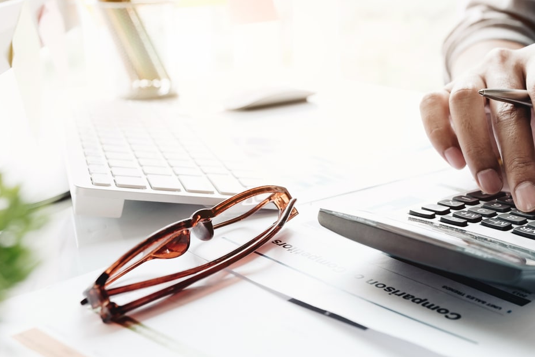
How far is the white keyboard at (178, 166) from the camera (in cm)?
46.4
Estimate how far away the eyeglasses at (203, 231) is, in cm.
32.3
